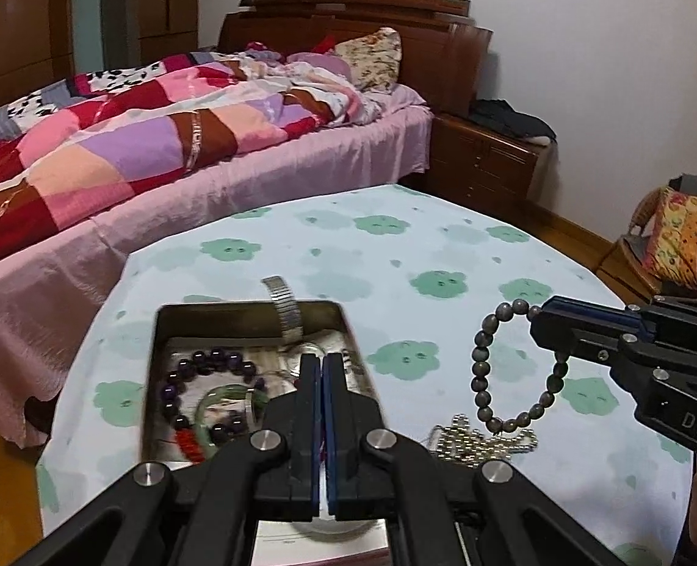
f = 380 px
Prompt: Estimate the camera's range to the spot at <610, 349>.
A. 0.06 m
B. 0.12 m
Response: B. 0.12 m

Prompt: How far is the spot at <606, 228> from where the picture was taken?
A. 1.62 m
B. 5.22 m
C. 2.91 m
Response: A. 1.62 m

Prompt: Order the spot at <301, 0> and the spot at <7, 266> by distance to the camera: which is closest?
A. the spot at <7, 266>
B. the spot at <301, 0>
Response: A. the spot at <7, 266>

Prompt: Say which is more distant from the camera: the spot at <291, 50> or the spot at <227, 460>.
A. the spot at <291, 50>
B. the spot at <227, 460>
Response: A. the spot at <291, 50>

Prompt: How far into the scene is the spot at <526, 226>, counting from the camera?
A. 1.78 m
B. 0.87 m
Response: A. 1.78 m

